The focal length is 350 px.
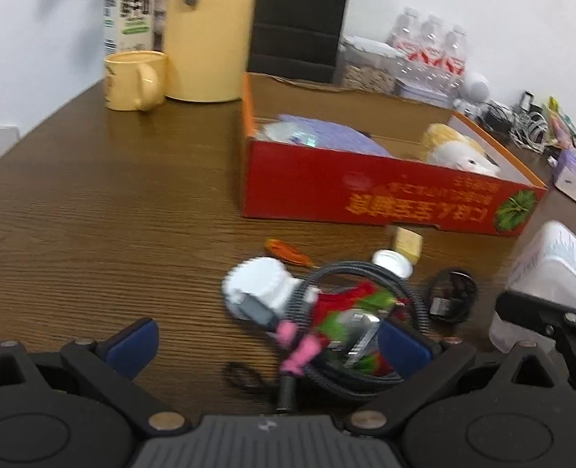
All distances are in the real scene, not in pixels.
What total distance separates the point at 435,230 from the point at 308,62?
432 mm

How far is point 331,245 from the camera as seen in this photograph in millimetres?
278

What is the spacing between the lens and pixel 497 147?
0.385 meters

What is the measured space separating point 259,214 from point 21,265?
19.7 cm

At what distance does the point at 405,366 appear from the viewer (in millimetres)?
110

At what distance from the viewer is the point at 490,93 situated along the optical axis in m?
0.740

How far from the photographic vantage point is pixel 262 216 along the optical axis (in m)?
0.286

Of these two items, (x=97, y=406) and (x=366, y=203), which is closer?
(x=97, y=406)

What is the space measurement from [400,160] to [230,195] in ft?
0.498

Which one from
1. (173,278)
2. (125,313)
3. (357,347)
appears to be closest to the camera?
(357,347)

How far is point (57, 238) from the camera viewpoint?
0.230 meters

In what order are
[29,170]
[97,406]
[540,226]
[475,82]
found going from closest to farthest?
[97,406]
[29,170]
[540,226]
[475,82]

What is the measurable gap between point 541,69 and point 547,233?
2.829 feet

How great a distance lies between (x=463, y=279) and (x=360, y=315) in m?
0.123

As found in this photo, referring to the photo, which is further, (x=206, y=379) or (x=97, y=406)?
(x=206, y=379)

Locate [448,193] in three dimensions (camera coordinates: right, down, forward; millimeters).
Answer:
(147, -37, 291)

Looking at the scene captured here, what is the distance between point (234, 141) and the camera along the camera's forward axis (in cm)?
40.0

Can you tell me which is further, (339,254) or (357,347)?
(339,254)

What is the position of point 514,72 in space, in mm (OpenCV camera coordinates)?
(609, -425, 699)

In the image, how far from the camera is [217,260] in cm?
24.4

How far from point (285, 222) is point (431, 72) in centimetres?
60.5

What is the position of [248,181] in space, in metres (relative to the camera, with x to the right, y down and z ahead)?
(-0.030, -0.040, 0.261)

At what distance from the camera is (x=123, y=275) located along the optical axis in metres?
0.216
